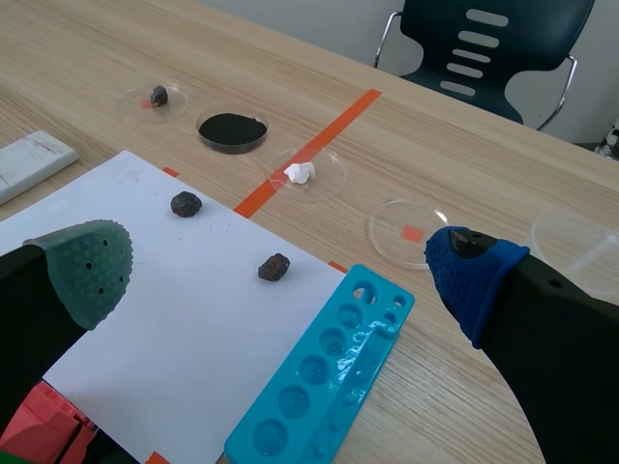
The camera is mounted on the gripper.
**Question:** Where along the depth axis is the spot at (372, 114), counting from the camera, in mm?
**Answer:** 541 mm

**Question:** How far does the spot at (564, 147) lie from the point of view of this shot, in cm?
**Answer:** 53.7 cm

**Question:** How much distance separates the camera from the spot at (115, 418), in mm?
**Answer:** 264 mm

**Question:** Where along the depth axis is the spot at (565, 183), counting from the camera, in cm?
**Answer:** 48.5 cm

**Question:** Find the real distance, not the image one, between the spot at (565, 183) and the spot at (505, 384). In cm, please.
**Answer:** 30.8 cm

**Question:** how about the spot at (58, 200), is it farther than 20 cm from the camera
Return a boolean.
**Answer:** True

